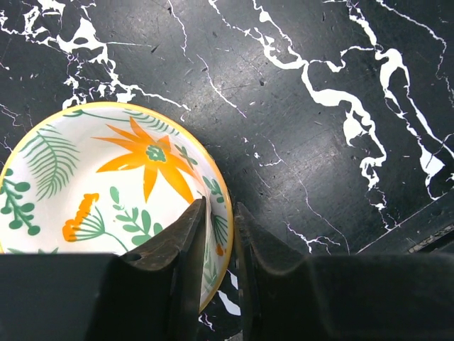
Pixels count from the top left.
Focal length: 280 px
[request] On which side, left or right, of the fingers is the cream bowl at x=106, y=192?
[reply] left
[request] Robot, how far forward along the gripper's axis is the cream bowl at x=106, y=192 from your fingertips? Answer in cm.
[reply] around 2.7 cm
